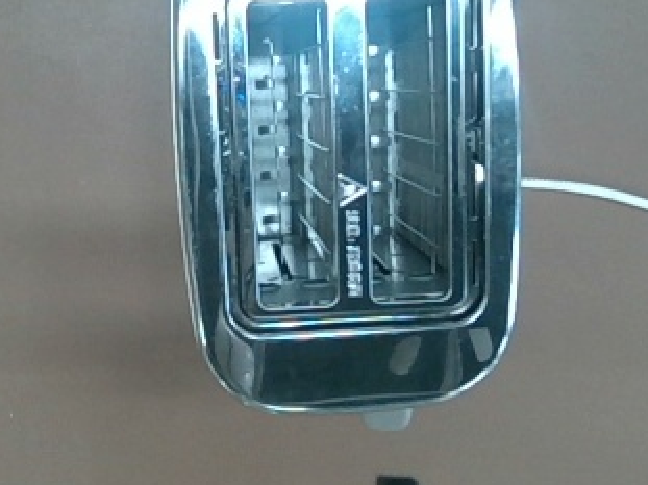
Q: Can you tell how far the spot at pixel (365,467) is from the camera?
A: Its depth is about 23.5 inches.
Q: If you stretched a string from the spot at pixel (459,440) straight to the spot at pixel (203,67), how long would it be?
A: Looks like 14.3 inches.
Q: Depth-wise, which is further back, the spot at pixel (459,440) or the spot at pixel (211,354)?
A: Farther: the spot at pixel (459,440)
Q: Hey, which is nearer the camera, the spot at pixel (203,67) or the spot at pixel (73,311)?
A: The spot at pixel (203,67) is in front.
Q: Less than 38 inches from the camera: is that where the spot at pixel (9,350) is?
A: yep
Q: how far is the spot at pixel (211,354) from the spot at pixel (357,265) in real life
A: 3.1 inches or so.
